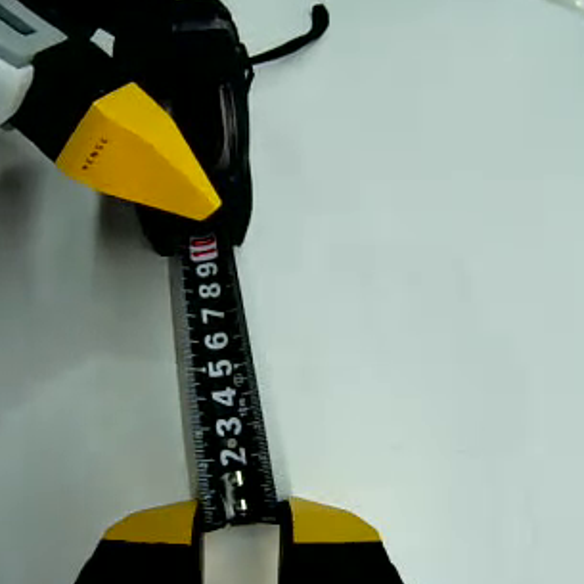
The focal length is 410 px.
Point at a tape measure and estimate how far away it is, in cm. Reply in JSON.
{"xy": [234, 483], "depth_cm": 11.0}
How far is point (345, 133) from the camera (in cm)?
19.8
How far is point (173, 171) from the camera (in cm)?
11.9
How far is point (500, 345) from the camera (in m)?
0.148
